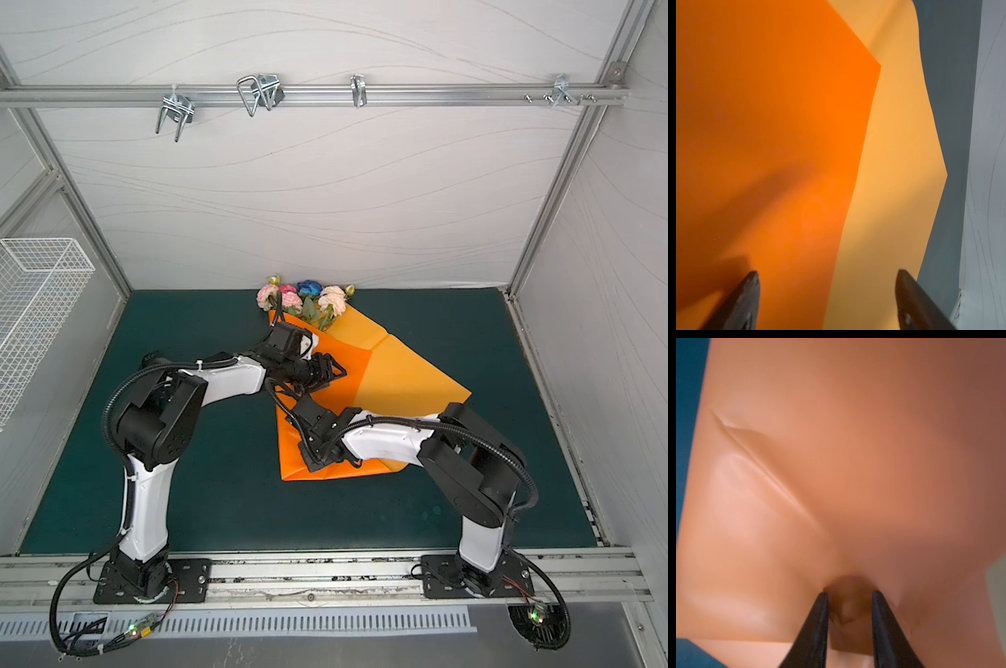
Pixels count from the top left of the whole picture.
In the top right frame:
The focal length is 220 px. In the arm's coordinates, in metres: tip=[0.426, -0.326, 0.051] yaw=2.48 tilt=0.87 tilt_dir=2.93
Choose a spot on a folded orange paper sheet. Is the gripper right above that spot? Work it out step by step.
Folded orange paper sheet: pixel (689, 126)
Going straight down, the gripper lands at: (782, 258)
Offset right in the image: about -0.040 m
Offset up in the image: about 0.065 m
Image right, in the arm's axes = (cos(yaw), sin(yaw)) = (cos(2.48), sin(2.48)) = (-0.789, 0.614)
Image up, in the arm's axes = (-sin(yaw), cos(yaw)) = (-0.614, -0.789)
Move = offset right * image right + offset up * image up = -0.040 * (-0.789, 0.614) + 0.065 * (-0.614, -0.789) = (-0.008, -0.076) m
New position = tip + move = (0.426, -0.326) + (-0.008, -0.076) = (0.418, -0.402) m
Distance to move = sqrt((-0.008)^2 + (-0.076)^2) = 0.076 m
Lined up (within 0.02 m)? 0.076 >= 0.02, so no
